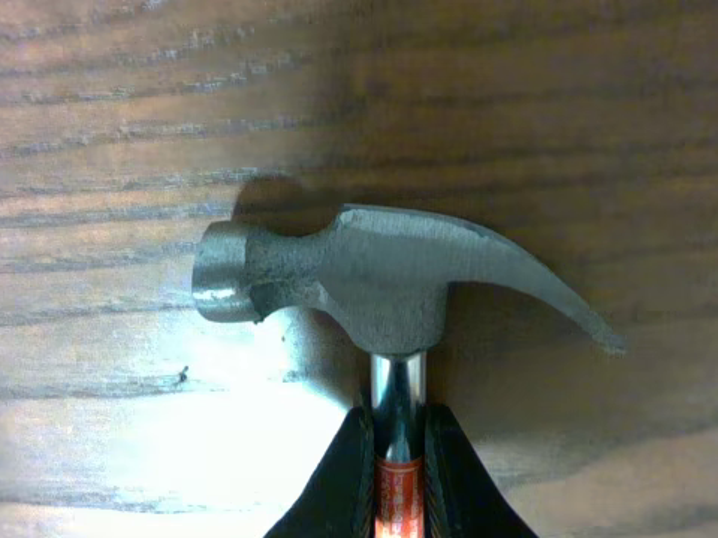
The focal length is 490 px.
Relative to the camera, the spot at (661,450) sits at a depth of 9.3 centimetres.
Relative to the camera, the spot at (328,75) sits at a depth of 7.9 centimetres.
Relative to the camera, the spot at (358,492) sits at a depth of 6.4 centimetres.
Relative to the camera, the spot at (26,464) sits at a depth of 11.0 centimetres.
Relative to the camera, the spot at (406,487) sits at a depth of 8.6 centimetres.
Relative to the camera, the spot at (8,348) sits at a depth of 10.2 centimetres.
